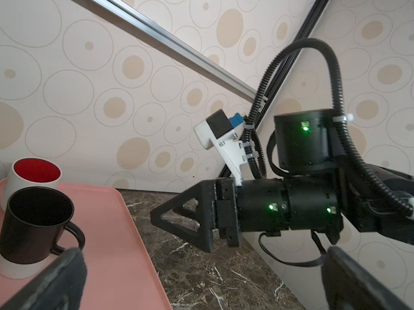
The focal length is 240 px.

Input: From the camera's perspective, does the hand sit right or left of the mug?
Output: right
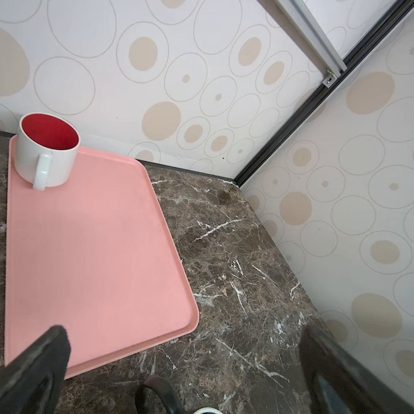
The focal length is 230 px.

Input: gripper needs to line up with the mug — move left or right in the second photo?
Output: left
